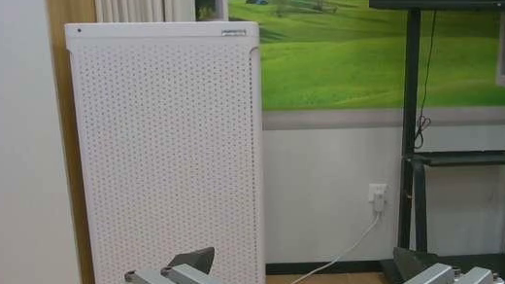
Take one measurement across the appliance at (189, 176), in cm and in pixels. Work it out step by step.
Real span ≈ 55.3 cm
Edges: (83, 180), (262, 174)
Span in pixels = sqrt((262 - 83)^2 + (180 - 174)^2) = 179 px
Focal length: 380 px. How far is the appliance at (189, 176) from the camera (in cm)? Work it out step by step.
Depth = focal length * real span / span in pixels = 380 * 55.3 / 179 = 117.4 cm
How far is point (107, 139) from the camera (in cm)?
115.1
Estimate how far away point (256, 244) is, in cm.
123.7
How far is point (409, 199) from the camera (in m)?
1.616
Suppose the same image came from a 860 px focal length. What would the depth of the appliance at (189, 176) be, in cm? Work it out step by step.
Depth = focal length * real span / span in pixels = 860 * 55.3 / 179 = 265.7 cm
